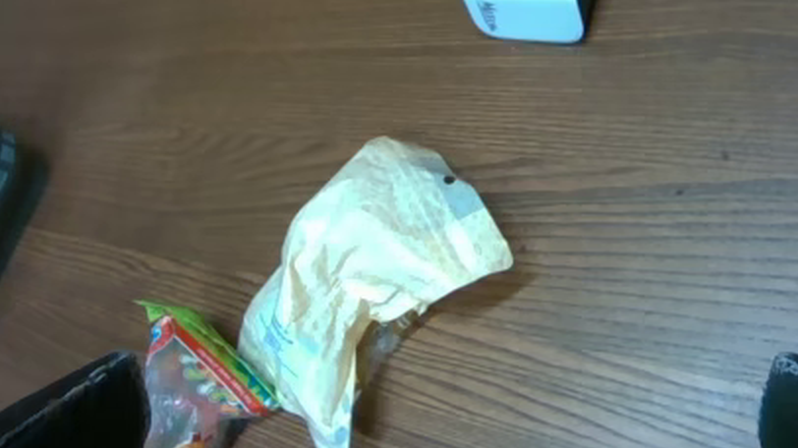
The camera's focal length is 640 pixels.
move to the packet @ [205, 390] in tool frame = 16 cm left, 25 cm down, 25 cm forward
